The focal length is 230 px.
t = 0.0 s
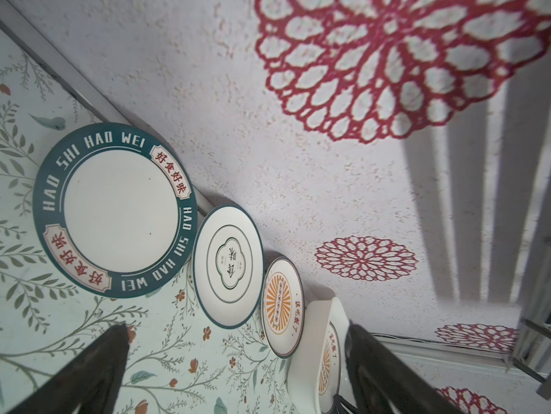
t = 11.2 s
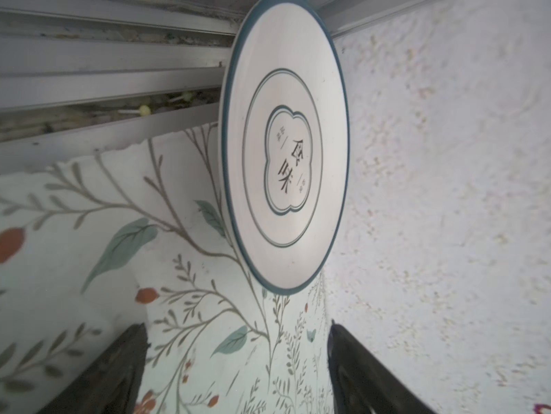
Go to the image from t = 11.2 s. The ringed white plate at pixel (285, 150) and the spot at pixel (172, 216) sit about 10.1 centimetres from each other.
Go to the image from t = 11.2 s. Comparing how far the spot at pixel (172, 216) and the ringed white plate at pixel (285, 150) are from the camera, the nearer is the spot at pixel (172, 216).
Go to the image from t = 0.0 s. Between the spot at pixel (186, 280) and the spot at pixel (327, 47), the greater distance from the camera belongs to the spot at pixel (186, 280).
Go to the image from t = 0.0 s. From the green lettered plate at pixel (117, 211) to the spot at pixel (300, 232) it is 30.5 centimetres.
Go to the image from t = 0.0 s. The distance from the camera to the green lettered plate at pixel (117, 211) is 23.5 centimetres.
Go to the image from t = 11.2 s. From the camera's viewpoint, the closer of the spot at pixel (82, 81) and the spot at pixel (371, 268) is the spot at pixel (82, 81).
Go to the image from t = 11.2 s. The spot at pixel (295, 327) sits 22.0 centimetres from the camera.
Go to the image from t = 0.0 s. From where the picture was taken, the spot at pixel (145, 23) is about 20.0 centimetres away.
